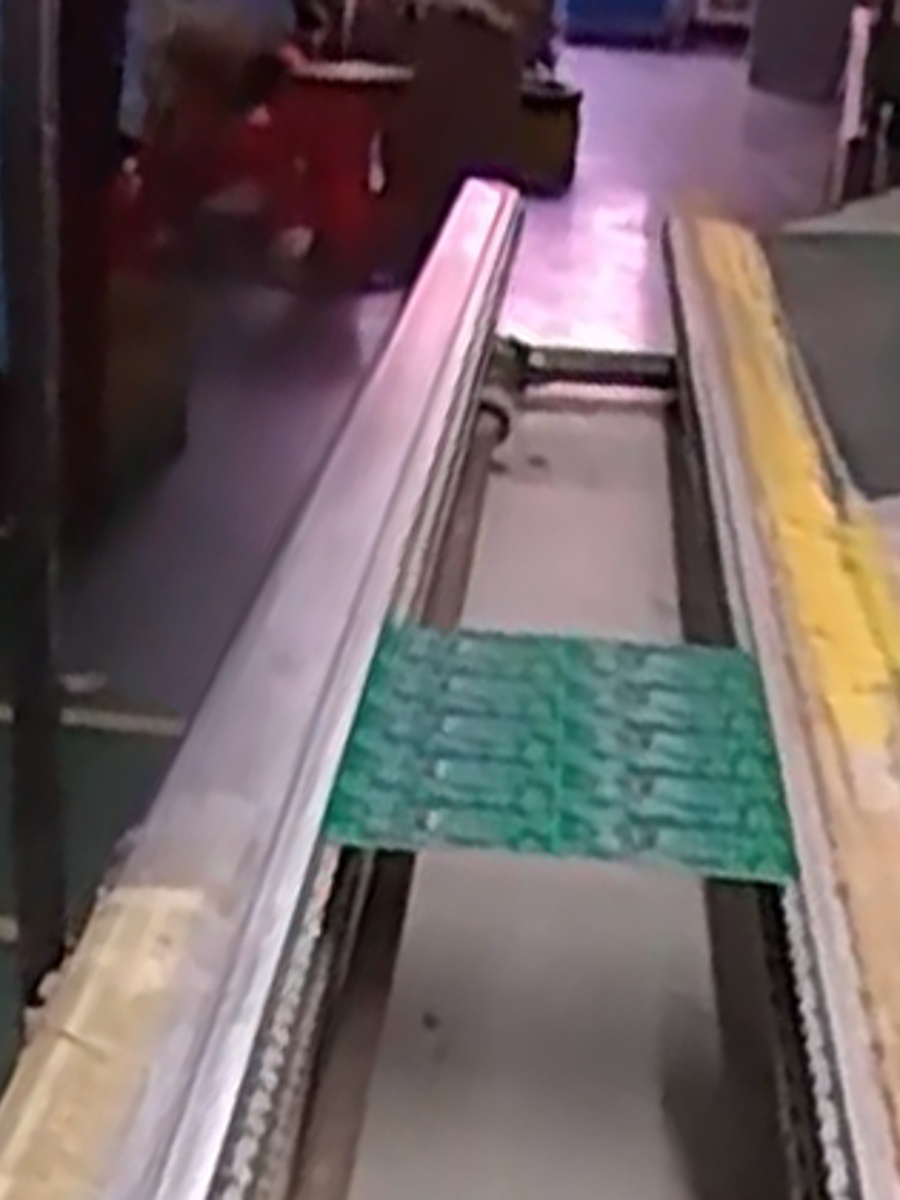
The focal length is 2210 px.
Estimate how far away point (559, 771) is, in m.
0.667
